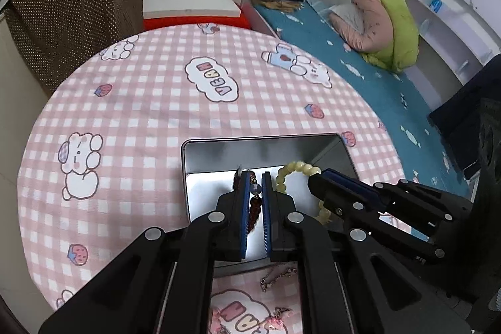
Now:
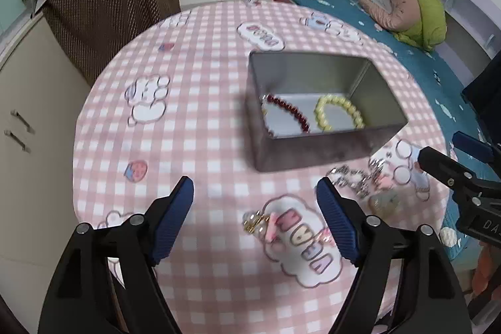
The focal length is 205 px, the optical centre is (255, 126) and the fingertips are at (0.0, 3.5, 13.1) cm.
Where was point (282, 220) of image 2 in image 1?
[226, 312]
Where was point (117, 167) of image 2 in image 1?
[60, 246]
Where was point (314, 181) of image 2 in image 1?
[259, 274]
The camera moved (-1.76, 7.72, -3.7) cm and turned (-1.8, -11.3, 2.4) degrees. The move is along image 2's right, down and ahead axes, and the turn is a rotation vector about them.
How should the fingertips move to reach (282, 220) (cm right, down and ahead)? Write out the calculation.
Match in image 1: (226, 312)
Lens distortion: too large to triangulate
Depth ≈ 16.6 cm
Right of the camera ≈ 2.4 cm
Down from the camera ≈ 8.3 cm
From the fingertips = (right, down, depth) - fingertips = (2.4, 8.3, 16.6) - (0.0, 3.5, 13.1) = (2.4, 4.8, 3.5) cm
Is that point where the fingertips would close? no
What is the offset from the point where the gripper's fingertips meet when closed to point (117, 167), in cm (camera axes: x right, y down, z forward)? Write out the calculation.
Match in image 1: (60, 246)
Lens distortion: too large to triangulate
Depth ≈ 17.3 cm
Right of the camera ≈ -14.2 cm
Down from the camera ≈ 4.2 cm
From the fingertips = (right, down, depth) - fingertips = (-14.2, 4.2, 17.3) - (0.0, 3.5, 13.1) = (-14.2, 0.7, 4.2) cm
Is that point where the fingertips would close? no
